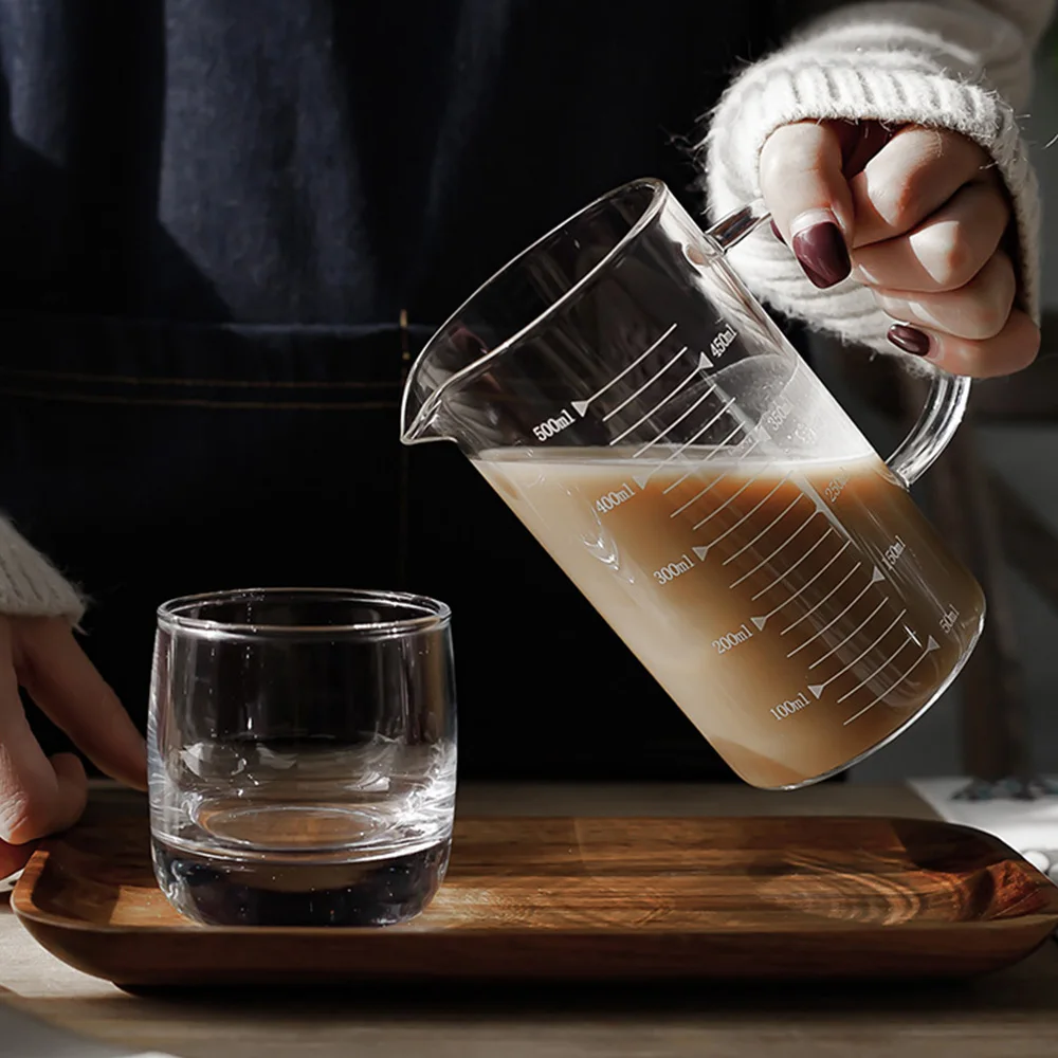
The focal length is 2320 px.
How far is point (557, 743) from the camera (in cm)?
79.4
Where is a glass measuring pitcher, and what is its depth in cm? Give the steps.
Location: (707, 485)
Endpoints: (512, 265), (910, 722)
Size in pixels = sqrt((910 - 512)**2 + (722 - 265)**2) = 606 px
Actual size ~ 14.8 cm
Distance = focal length * actual size / size in pixels = 2320 * 14.8 / 606 = 56.7 cm
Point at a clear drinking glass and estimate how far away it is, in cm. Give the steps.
Location: (301, 756)
Endpoints: (291, 925), (310, 591)
Size in pixels = sqrt((310 - 291)**2 + (925 - 591)**2) = 335 px
Actual size ~ 8.1 cm
Distance = focal length * actual size / size in pixels = 2320 * 8.1 / 335 = 56.1 cm
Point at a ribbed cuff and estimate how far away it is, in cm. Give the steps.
Location: (854, 102)
Endpoints: (708, 171), (1025, 156)
Size in pixels = sqrt((1025 - 708)**2 + (171 - 156)**2) = 317 px
Actual size ~ 8.7 cm
Distance = focal length * actual size / size in pixels = 2320 * 8.7 / 317 = 63.7 cm
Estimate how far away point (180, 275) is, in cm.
79.1
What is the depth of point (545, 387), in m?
0.551
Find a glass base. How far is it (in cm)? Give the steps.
Location: (299, 888)
Endpoints: (160, 886), (437, 888)
Size in pixels = sqrt((437 - 160)**2 + (888 - 886)**2) = 277 px
Actual size ~ 6.7 cm
Distance = focal length * actual size / size in pixels = 2320 * 6.7 / 277 = 56.1 cm
